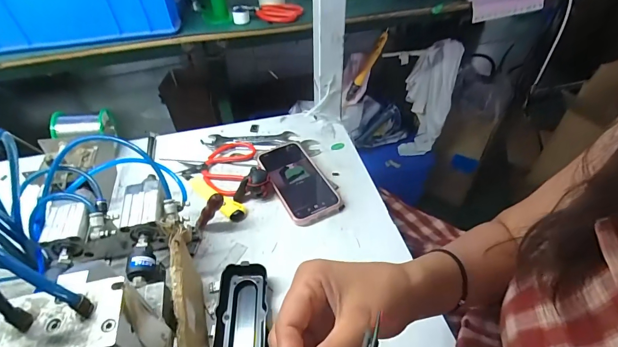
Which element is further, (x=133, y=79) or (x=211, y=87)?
(x=133, y=79)

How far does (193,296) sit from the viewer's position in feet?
1.186

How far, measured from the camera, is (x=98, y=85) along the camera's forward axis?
1.725 metres

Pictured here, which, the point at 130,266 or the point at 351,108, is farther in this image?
the point at 351,108

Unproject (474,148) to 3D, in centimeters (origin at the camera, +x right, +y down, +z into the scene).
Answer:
(53.0, -8.0, 110.1)

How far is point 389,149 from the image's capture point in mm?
1084

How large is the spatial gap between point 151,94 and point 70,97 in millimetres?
417

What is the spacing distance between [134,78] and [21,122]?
73.5cm

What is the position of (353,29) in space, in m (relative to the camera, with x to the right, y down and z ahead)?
(0.083, -0.271, 0.644)

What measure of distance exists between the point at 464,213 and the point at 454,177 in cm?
18.2

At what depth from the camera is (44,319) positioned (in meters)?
0.182

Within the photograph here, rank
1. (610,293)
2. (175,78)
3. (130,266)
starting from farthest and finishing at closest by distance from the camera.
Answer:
1. (175,78)
2. (130,266)
3. (610,293)

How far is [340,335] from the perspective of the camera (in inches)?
7.51

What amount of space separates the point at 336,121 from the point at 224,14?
0.906 ft

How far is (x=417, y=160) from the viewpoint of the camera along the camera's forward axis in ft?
3.543

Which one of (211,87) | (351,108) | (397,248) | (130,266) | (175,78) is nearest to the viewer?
(130,266)

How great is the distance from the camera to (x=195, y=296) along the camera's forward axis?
364 mm

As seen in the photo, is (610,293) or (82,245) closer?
(610,293)

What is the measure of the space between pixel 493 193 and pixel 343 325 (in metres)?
1.377

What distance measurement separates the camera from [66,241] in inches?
12.75

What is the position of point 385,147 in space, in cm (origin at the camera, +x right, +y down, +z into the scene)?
(24.1, -8.3, 108.4)

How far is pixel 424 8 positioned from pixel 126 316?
0.650 metres

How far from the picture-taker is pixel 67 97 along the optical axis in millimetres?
1760
